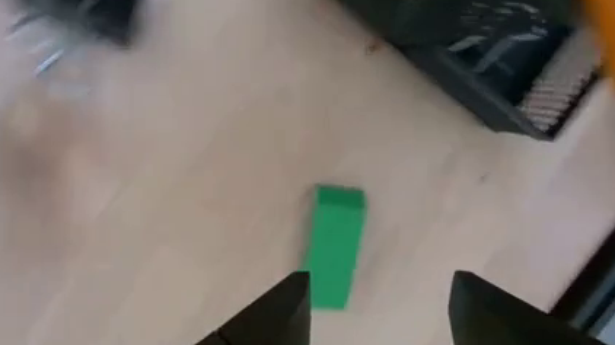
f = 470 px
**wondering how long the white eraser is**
There isn't a white eraser in this view.

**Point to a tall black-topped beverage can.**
There isn't a tall black-topped beverage can in this view.

